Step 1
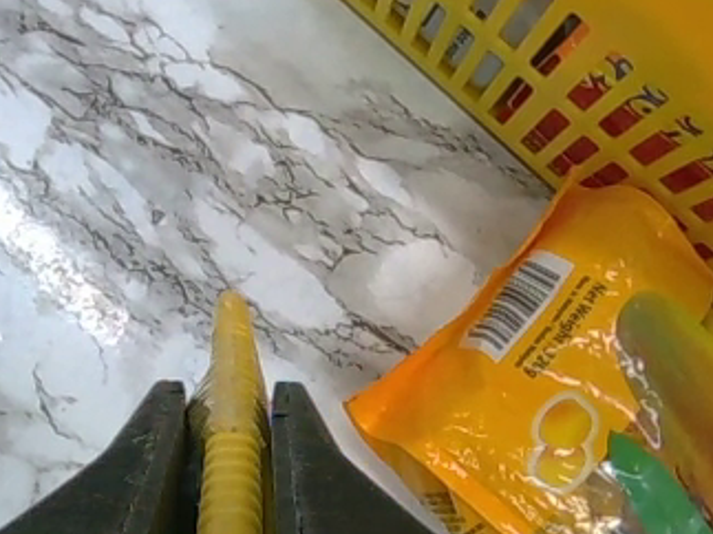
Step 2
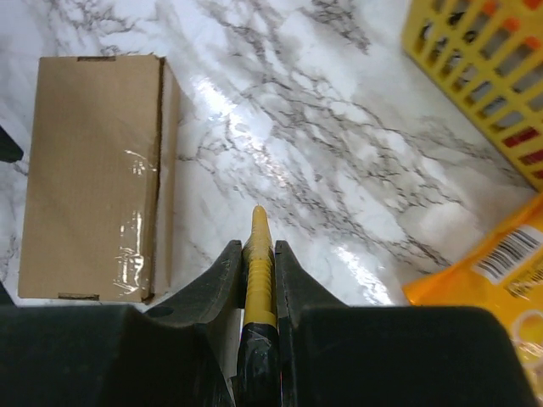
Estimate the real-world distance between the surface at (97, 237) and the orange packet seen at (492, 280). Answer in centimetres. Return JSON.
{"result_cm": 26.8}
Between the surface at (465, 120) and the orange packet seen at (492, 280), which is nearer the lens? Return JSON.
{"result": "orange packet seen at (492, 280)"}
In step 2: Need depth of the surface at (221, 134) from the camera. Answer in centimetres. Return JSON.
{"result_cm": 29.0}
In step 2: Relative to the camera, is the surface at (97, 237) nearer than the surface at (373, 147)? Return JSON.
{"result": true}
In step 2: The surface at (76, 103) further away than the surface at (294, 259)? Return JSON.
{"result": true}
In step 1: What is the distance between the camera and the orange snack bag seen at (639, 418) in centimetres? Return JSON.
{"result_cm": 29.6}
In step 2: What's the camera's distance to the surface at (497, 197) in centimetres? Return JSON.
{"result_cm": 27.1}
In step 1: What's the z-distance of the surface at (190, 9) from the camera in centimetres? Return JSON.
{"result_cm": 37.1}
